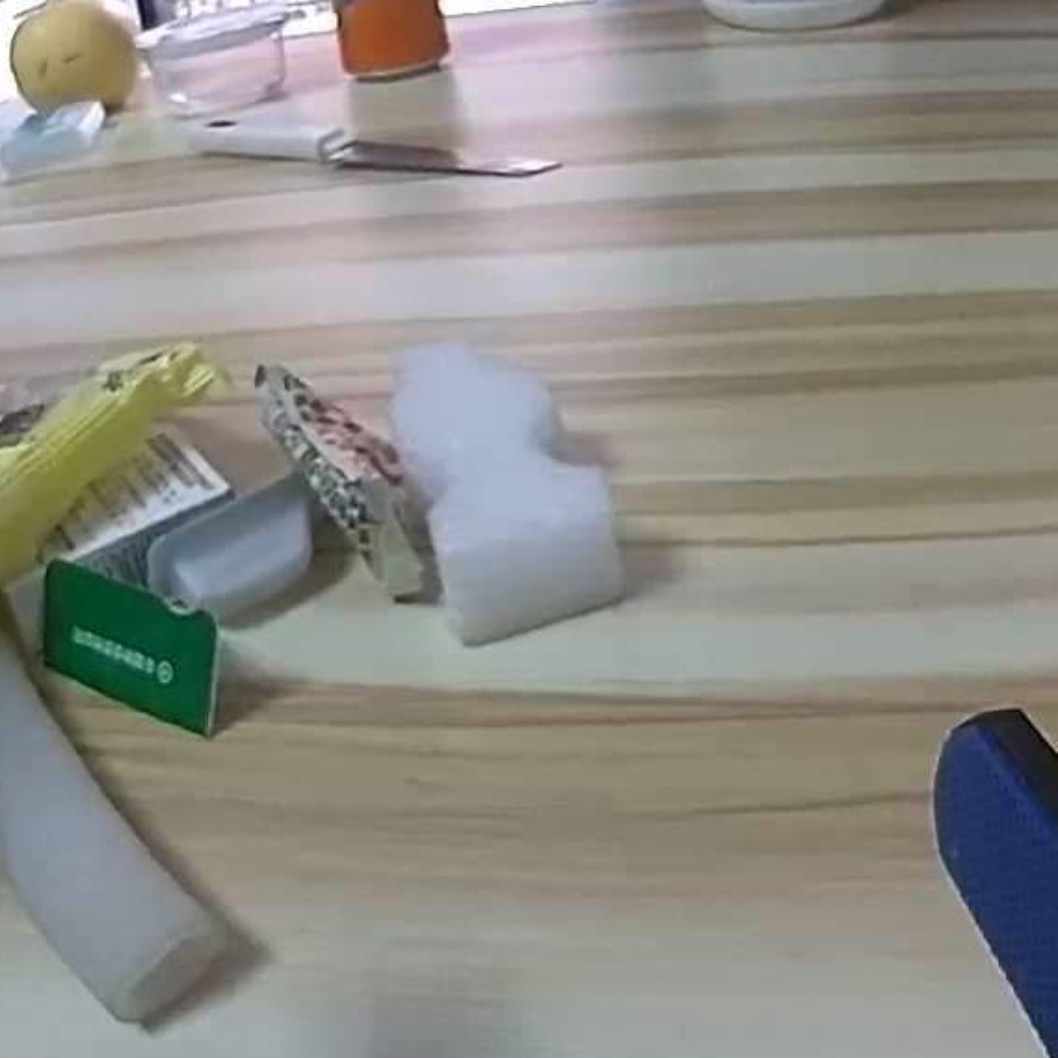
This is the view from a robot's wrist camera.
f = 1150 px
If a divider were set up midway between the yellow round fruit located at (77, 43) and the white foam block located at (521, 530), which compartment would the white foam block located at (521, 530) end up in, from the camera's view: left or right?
right
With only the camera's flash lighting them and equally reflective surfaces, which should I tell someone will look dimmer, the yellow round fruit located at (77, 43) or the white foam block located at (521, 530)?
the yellow round fruit
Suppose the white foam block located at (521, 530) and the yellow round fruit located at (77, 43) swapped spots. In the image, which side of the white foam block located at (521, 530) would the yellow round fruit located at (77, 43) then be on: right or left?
right
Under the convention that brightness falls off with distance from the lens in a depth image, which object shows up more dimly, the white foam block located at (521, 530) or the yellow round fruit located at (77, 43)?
the yellow round fruit
